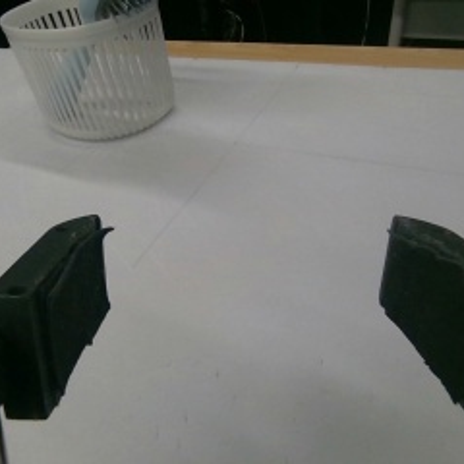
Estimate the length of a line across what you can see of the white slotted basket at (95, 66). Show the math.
Physical size: about 11.0 cm
Opposite edges: (28, 78), (165, 52)
Apparent size = sqrt((165 - 28)^2 + (78 - 52)^2) = 139 px
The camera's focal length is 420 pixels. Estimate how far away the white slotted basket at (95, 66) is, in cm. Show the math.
Depth = focal length * physical size / apparent size = 420 * 11.0 / 139 = 33.2 cm
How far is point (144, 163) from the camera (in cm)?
32.0
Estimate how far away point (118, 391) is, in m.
0.186
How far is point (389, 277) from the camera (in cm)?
9.5
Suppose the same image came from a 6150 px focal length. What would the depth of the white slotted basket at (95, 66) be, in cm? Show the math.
Depth = focal length * physical size / apparent size = 6150 * 11.0 / 139 = 486.7 cm
